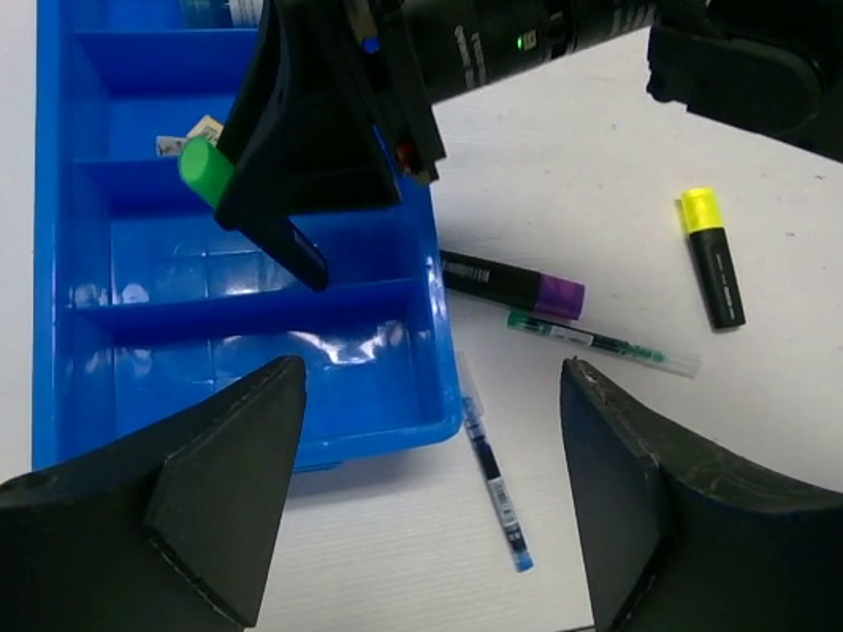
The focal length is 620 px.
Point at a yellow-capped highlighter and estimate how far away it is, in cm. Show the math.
Position in the image: (702, 214)
Edge pixels: (695, 188), (728, 329)
Apparent size = √((728 − 695)² + (329 − 188)²) = 145 px
Real size ≈ 10.5 cm
Distance from the camera = focal length × real size / apparent size = 620 × 10.5 / 145 = 44.9 cm
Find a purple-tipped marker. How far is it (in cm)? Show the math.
Position in the image: (515, 287)
Edge pixels: (505, 305), (515, 266)
Apparent size = √((515 − 505)² + (305 − 266)²) = 40 px
Real size ≈ 2.7 cm
Distance from the camera = focal length × real size / apparent size = 620 × 2.7 / 40 = 41.9 cm
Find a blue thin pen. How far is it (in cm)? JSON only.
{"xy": [504, 523], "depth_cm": 38.6}
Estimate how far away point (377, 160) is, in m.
0.245
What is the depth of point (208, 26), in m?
0.389
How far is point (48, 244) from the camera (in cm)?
29.9
